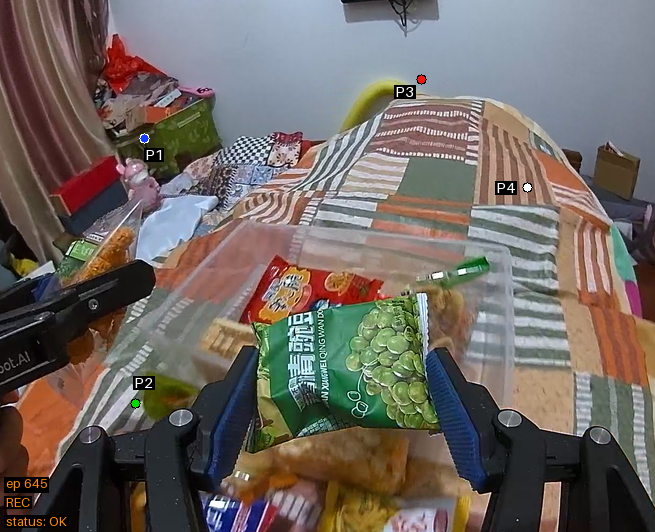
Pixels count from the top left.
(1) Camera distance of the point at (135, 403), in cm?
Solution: approx. 25.6 cm
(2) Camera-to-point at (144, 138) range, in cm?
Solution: approx. 136.8 cm
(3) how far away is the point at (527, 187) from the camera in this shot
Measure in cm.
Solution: approx. 40.6 cm
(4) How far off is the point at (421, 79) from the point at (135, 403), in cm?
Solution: approx. 154.1 cm
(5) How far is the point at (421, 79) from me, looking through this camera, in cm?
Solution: approx. 127.4 cm
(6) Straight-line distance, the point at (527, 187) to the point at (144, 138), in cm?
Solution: approx. 163.2 cm
